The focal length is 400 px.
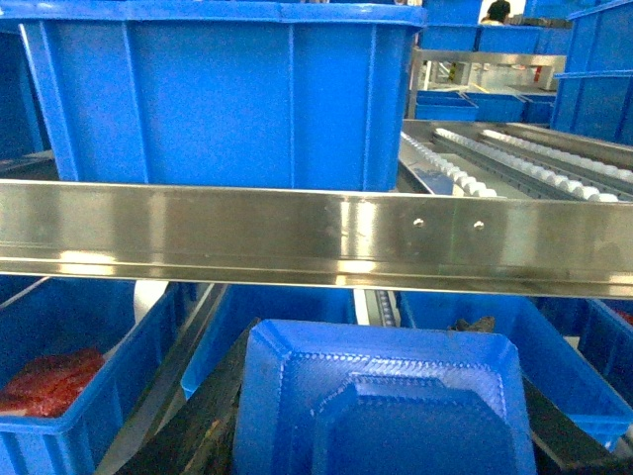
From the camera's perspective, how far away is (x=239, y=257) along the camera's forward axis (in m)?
0.368

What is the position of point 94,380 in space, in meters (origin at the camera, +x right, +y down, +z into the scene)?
(-0.397, 0.229, 0.684)

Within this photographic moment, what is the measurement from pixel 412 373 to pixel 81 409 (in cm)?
73.9

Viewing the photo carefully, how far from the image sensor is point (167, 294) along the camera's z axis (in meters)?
0.938

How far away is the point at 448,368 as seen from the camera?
0.064m

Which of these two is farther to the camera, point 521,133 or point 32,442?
point 521,133

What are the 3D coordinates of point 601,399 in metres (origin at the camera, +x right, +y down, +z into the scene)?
(0.493, 0.272, 0.712)

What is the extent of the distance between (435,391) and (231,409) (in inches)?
1.29

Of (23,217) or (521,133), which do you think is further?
(521,133)

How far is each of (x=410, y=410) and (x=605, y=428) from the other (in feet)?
2.672

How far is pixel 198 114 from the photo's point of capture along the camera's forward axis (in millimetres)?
339

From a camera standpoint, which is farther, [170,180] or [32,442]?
[32,442]

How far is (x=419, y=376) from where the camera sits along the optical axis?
0.062 m

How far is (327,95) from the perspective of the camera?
33.1 centimetres

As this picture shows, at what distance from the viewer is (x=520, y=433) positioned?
0.061 m

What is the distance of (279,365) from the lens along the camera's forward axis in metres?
0.062

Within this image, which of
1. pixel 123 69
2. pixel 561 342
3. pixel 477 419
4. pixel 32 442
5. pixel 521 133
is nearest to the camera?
pixel 477 419

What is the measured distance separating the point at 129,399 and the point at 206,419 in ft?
2.773

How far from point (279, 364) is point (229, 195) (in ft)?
0.969

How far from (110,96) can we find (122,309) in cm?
79.6

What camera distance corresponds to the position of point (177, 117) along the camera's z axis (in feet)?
1.117

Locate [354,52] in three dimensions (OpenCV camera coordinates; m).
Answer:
(0.023, -0.155, 0.317)

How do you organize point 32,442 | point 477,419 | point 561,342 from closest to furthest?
point 477,419
point 32,442
point 561,342
